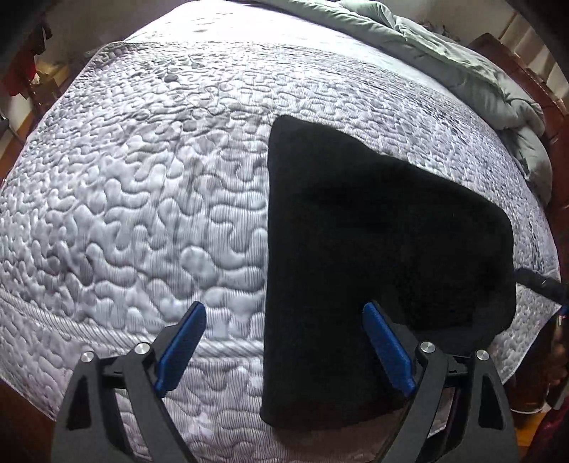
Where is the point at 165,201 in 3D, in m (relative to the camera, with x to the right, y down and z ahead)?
(-0.100, -0.035, 0.163)

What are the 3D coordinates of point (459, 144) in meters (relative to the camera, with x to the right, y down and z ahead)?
(0.387, -0.214, 0.328)

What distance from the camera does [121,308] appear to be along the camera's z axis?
132 mm

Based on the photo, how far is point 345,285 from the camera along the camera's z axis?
123 millimetres

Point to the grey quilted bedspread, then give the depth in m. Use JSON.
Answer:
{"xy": [142, 213], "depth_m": 0.156}

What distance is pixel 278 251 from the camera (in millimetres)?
131

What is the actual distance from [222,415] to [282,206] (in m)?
0.160

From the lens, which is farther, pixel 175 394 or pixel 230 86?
pixel 230 86

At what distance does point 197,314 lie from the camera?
10.5cm

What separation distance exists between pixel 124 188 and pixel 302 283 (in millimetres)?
180

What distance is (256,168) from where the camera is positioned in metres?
0.198

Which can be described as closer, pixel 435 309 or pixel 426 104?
pixel 435 309

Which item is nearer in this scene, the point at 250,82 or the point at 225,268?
the point at 225,268

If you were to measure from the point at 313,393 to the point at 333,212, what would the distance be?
11.1 cm

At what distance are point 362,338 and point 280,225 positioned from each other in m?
0.086

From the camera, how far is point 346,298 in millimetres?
121

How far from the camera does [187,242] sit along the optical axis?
0.519ft

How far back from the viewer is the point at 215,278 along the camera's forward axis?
15.7cm
